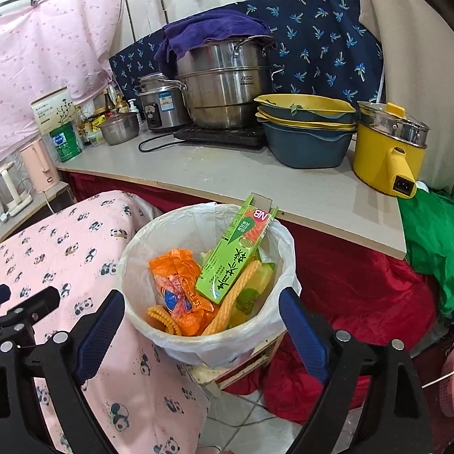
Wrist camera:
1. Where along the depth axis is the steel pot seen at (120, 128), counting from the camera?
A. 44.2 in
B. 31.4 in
B. 31.4 in
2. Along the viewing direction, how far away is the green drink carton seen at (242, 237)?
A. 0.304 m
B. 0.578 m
A. 0.304 m
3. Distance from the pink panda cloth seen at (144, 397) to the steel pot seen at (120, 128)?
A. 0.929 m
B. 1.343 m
A. 0.929 m
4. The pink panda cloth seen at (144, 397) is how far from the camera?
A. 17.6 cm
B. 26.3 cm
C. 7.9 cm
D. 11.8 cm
A. 17.6 cm
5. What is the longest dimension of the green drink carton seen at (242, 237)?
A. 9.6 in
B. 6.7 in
B. 6.7 in
